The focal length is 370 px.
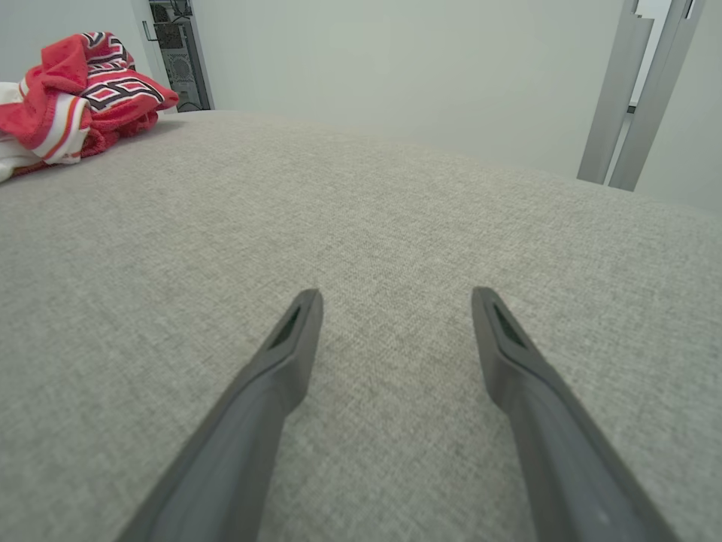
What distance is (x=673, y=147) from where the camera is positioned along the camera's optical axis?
1.373ft

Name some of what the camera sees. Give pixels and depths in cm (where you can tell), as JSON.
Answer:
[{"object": "garment", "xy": [36, 114], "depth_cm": 24.7}, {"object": "dark computer tower", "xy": [177, 52]}]

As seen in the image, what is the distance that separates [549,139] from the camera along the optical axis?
1.670ft

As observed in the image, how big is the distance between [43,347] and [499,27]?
584mm

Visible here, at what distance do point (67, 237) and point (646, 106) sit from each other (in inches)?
22.27

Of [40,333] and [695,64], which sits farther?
[695,64]

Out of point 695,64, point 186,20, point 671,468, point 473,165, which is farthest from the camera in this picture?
point 186,20

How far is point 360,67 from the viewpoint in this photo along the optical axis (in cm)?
66.5

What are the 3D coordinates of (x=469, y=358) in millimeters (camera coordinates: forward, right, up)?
(105, 31, -25)

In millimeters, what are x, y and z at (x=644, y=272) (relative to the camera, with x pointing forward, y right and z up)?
(133, 107, -1)

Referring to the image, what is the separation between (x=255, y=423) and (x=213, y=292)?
76 mm

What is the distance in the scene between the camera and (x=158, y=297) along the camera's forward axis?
13.5 cm

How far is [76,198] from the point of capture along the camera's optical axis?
0.213 meters

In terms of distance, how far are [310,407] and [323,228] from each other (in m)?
0.090

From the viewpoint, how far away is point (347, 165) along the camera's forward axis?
0.774 feet

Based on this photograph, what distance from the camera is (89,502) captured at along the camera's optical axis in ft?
0.270

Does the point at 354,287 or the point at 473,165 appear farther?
the point at 473,165

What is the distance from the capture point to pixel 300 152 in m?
0.261
